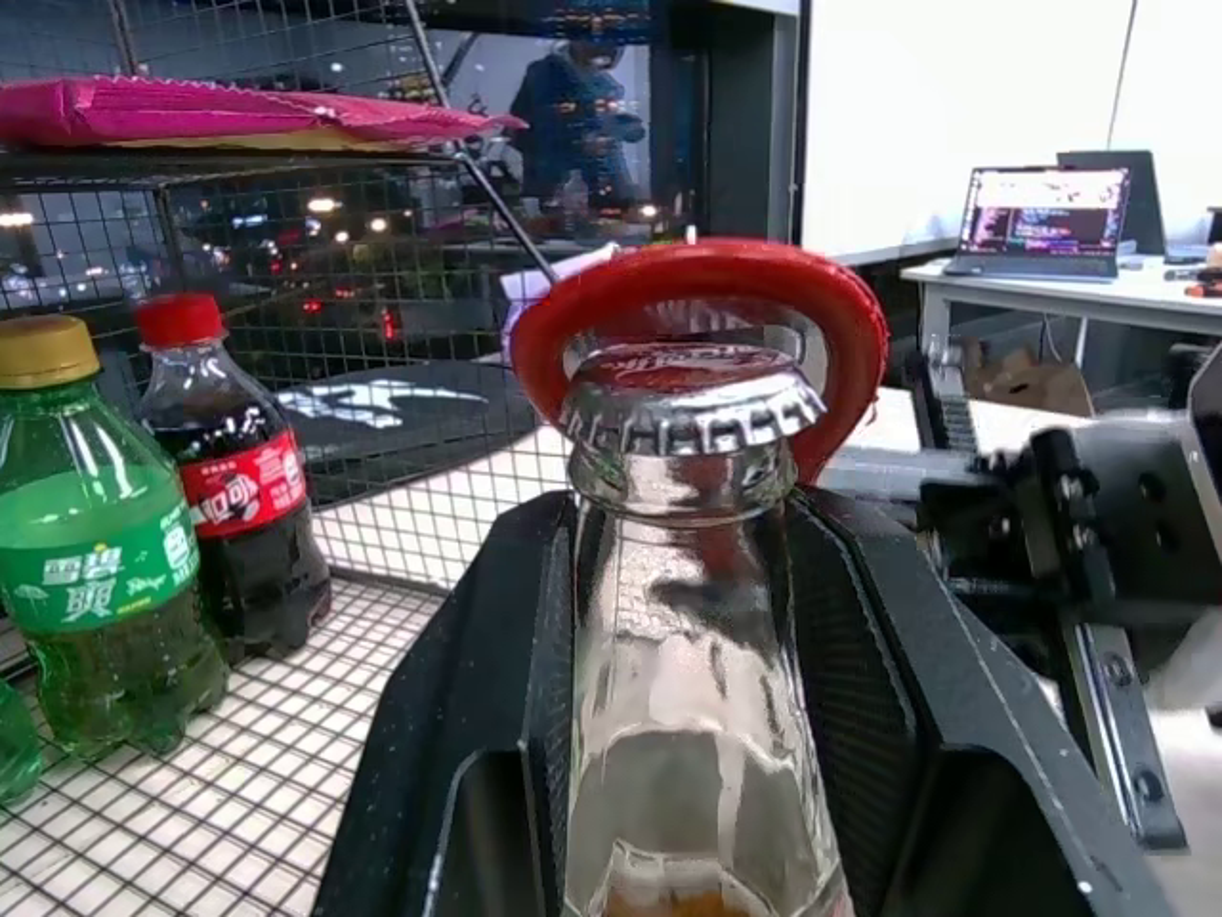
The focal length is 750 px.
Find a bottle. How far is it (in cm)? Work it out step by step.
Pixel: (100, 554)
Opposite edges: (37, 317), (140, 746)
Apparent size = sqrt((140 - 37)^2 + (746 - 317)^2) = 441 px
Real size: about 15.4 cm
Distance = focal length * real size / apparent size = 750 * 15.4 / 441 = 26.2 cm
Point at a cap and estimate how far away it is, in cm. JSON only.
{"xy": [44, 348], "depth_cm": 22.6}
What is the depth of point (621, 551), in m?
0.09
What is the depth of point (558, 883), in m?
0.07
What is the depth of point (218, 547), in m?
0.30
